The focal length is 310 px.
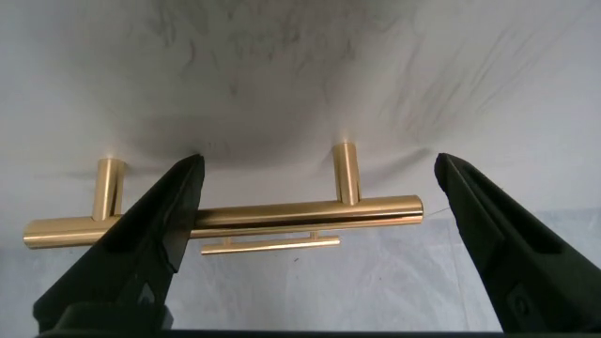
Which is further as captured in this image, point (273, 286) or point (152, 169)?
point (273, 286)

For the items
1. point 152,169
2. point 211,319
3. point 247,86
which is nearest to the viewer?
point 247,86

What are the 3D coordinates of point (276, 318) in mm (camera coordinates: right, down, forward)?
(-36, 230, 473)

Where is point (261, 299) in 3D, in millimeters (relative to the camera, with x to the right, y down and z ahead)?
(-60, 205, 482)

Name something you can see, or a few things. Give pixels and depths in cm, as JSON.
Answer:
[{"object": "handle", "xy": [225, 218], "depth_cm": 13.1}]

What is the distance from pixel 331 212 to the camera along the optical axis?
13.1 centimetres

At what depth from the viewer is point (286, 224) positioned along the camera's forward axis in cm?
13.1

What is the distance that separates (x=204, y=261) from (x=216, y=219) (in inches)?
16.15

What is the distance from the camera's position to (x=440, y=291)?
19.05 inches

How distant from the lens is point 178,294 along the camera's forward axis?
487 mm

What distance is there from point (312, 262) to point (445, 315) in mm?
220

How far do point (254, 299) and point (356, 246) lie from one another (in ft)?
0.606

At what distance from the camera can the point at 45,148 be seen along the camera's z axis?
127mm

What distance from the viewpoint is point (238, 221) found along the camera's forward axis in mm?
131

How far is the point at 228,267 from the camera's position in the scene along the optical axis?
49.8 centimetres

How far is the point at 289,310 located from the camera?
47.7 cm

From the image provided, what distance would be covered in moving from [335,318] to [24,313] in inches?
19.08

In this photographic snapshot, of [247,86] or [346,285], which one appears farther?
[346,285]
